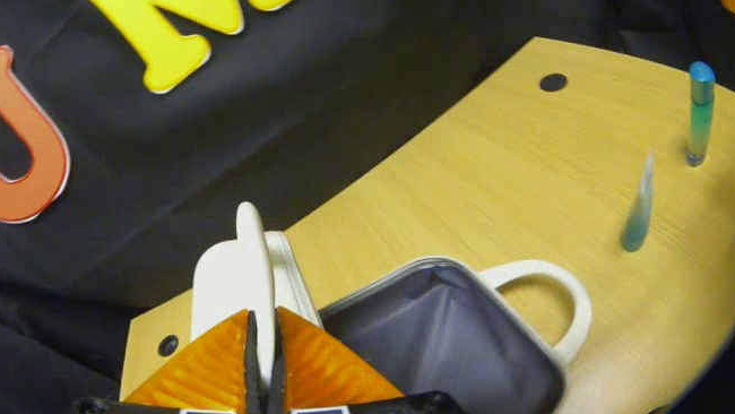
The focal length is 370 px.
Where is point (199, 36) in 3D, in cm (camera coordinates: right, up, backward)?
(-20.9, 25.2, -37.8)

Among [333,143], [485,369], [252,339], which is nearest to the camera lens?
[252,339]

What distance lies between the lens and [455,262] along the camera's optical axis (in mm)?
341

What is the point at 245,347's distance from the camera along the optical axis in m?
0.11

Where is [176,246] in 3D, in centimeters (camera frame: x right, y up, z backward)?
(-30.5, -8.2, -52.4)

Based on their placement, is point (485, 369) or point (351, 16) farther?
point (351, 16)

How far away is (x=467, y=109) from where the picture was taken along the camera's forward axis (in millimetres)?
587

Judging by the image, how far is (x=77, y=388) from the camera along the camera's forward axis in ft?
1.58

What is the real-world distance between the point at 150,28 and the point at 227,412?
0.49 meters

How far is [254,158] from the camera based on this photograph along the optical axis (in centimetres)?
49.8

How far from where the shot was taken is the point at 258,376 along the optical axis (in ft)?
0.32

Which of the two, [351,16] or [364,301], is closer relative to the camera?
[364,301]

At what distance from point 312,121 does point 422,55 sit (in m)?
0.21

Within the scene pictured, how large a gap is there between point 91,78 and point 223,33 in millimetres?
202

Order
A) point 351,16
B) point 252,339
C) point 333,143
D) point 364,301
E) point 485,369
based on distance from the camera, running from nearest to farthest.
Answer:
point 252,339, point 485,369, point 364,301, point 351,16, point 333,143

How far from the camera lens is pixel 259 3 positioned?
385 millimetres

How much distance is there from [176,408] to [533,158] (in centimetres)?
48.6

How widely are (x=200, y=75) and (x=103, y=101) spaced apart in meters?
0.15

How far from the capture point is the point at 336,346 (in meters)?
0.12

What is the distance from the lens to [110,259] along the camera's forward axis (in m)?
0.49

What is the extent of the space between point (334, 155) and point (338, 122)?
0.06 meters

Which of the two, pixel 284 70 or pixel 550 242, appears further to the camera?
pixel 284 70

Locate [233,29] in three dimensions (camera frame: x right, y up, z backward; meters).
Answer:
(-0.165, 0.263, -0.391)
